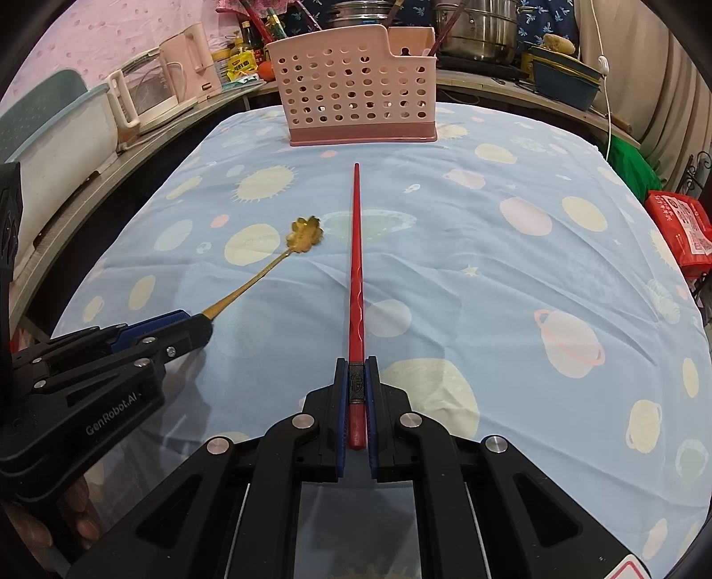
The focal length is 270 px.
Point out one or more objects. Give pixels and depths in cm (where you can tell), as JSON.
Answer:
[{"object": "red chopstick", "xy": [356, 267], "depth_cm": 16.3}, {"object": "pink kettle", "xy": [189, 67]}, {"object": "pink perforated utensil holder", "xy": [356, 103], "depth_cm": 25.2}]

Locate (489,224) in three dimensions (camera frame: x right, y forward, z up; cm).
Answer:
(9.7, 18.1, 5.5)

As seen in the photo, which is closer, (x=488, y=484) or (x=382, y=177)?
(x=488, y=484)

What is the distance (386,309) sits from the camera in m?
0.148

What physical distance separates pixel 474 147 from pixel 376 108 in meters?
0.120

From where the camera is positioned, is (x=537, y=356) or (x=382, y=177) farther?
(x=382, y=177)

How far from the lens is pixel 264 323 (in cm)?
15.2

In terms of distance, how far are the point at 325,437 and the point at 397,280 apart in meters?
0.107

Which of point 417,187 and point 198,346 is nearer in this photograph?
point 198,346

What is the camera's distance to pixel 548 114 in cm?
47.8

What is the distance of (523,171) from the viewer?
227 mm

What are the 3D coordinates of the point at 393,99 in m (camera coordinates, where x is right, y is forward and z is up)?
(0.039, 0.244, 0.220)

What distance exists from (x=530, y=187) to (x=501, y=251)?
0.363 feet

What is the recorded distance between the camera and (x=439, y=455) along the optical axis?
59mm

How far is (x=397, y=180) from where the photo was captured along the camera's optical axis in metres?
0.225

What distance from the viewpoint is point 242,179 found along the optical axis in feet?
0.879

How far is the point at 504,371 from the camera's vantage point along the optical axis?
0.119 m

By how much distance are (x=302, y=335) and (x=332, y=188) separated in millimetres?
144
